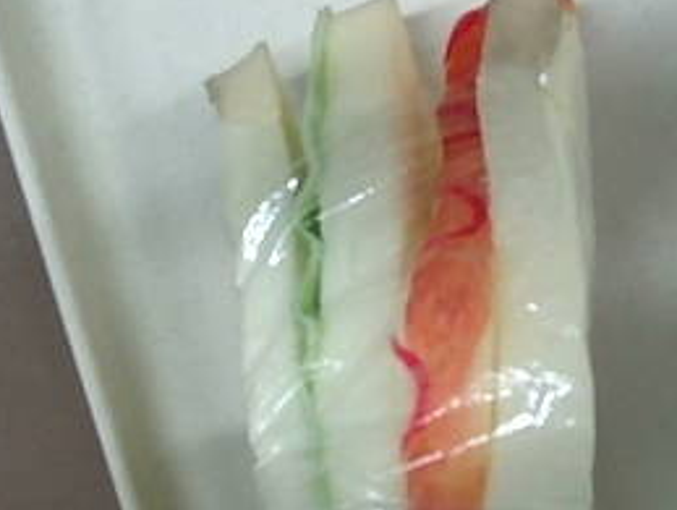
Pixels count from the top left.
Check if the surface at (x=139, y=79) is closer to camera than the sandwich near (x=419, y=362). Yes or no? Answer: No
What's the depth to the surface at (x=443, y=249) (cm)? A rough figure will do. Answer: 12 cm
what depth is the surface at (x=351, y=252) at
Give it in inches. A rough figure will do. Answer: 5 in
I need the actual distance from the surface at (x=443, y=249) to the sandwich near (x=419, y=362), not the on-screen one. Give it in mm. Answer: 15 mm
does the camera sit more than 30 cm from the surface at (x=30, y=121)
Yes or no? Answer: No
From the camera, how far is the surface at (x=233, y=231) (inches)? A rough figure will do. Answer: 5 in
